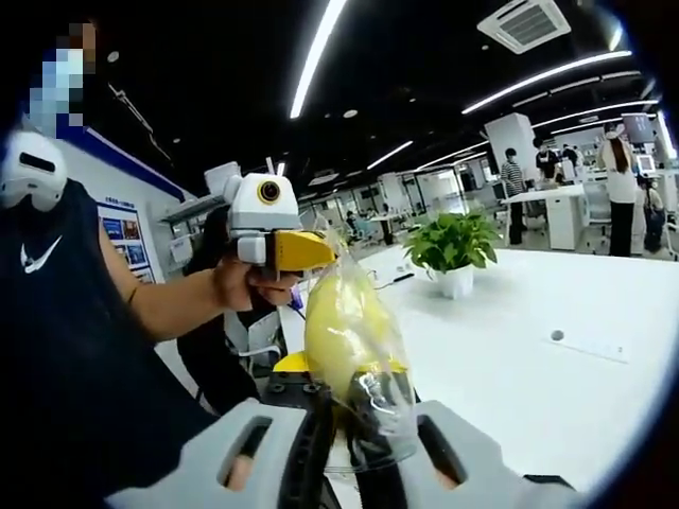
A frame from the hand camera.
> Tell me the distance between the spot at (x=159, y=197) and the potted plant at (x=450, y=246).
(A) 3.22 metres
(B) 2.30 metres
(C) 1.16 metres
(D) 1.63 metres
A
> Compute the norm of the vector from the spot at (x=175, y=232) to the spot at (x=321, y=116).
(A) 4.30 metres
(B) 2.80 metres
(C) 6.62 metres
B
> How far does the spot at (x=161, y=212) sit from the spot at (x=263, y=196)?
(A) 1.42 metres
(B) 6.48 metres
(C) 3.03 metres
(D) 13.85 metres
C
